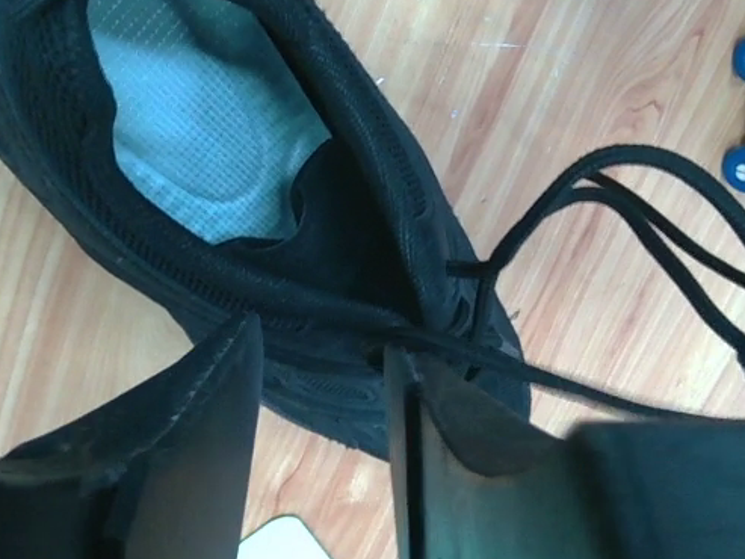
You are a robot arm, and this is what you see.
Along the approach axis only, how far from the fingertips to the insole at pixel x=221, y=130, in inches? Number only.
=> 2.3
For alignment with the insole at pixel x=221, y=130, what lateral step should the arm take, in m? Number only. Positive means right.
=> -0.029
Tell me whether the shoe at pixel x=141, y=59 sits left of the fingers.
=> Yes
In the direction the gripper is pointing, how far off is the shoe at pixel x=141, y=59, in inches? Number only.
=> 2.3
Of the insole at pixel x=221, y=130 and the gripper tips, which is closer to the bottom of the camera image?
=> The gripper tips
